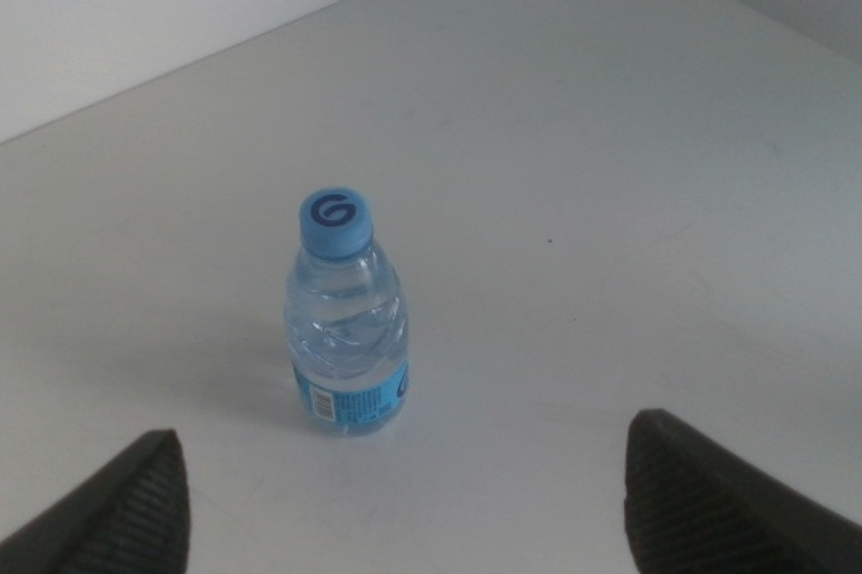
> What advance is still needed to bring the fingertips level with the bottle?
209 millimeters
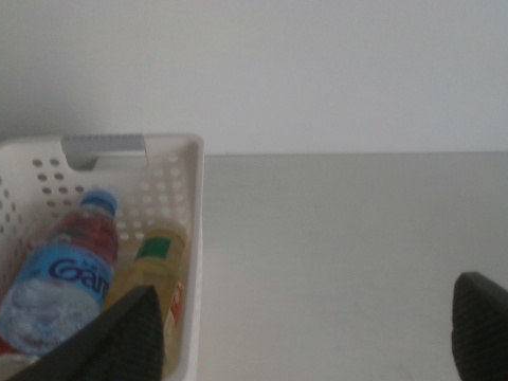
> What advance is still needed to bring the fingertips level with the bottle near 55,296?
182 millimeters
